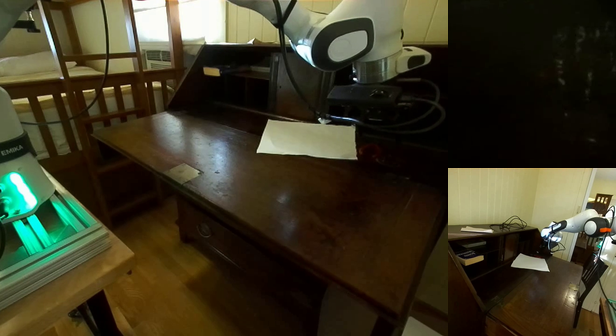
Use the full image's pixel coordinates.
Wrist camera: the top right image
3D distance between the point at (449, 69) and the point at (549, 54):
4.9 centimetres
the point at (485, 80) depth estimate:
20.3 centimetres
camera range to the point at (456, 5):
18.6 centimetres
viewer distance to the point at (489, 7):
18.1 centimetres
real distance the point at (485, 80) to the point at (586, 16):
6.0 centimetres
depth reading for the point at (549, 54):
18.4 centimetres
